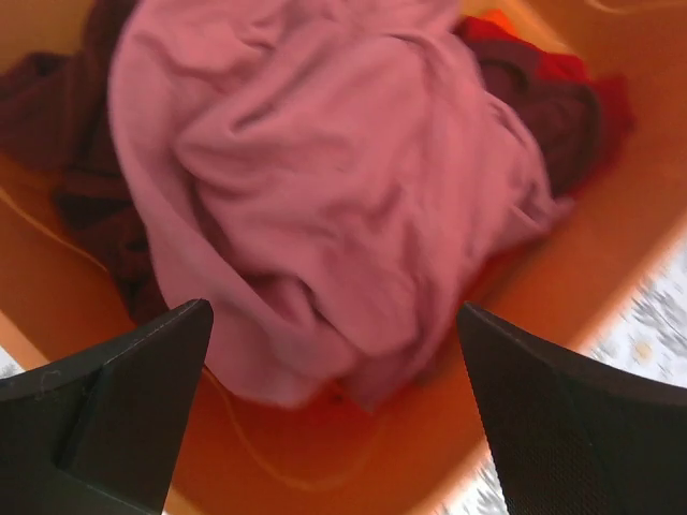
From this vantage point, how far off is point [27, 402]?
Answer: Approx. 63 mm.
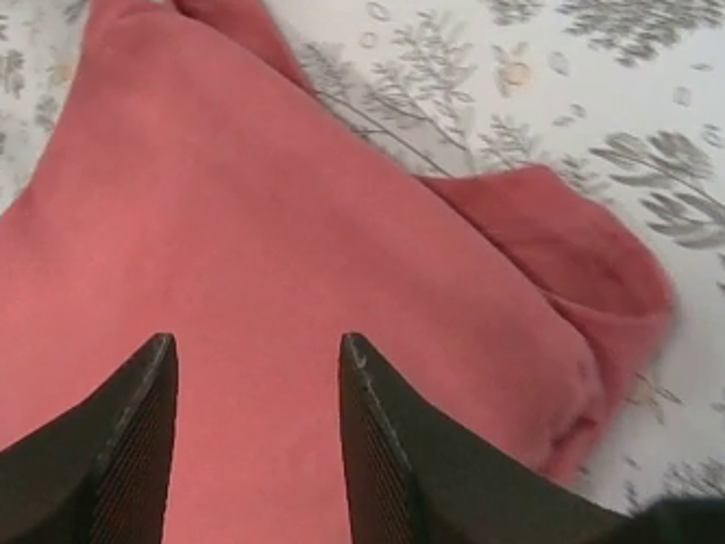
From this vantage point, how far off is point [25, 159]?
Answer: Approx. 420 mm.
